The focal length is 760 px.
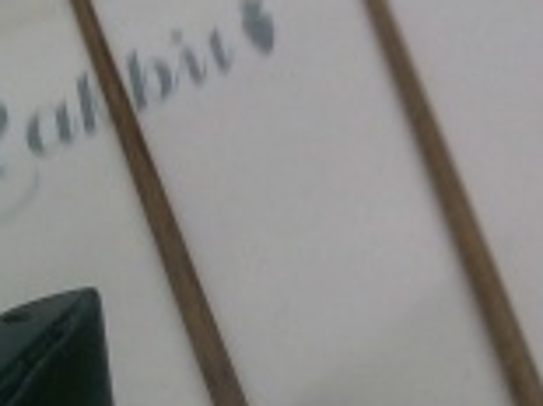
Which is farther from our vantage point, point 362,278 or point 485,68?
point 485,68

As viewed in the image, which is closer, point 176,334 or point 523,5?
point 176,334

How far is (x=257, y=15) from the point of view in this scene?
20.8 cm

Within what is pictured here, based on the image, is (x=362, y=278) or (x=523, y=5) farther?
(x=523, y=5)

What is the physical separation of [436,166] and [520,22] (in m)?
0.06

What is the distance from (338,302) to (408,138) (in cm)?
5.0

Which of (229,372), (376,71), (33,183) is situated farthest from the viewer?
(376,71)

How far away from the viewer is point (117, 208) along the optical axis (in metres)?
0.17

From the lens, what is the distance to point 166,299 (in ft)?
0.52

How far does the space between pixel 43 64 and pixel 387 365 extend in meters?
0.11

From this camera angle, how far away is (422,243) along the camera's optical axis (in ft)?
0.56

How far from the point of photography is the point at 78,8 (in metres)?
0.20

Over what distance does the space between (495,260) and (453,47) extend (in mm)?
67

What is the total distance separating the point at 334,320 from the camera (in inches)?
6.22

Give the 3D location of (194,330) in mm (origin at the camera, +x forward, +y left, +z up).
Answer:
(155, 15, -26)

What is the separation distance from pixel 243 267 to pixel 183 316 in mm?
17

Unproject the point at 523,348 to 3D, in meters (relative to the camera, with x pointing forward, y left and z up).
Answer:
(0.156, -0.054, -0.031)

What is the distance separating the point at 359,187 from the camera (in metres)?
0.18

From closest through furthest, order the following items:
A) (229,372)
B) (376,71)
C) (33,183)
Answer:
1. (229,372)
2. (33,183)
3. (376,71)

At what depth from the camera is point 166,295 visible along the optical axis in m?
0.16

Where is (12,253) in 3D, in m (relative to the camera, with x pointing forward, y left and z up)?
(0.164, 0.053, -0.011)

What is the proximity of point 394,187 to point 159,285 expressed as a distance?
59 mm

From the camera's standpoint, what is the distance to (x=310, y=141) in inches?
7.28
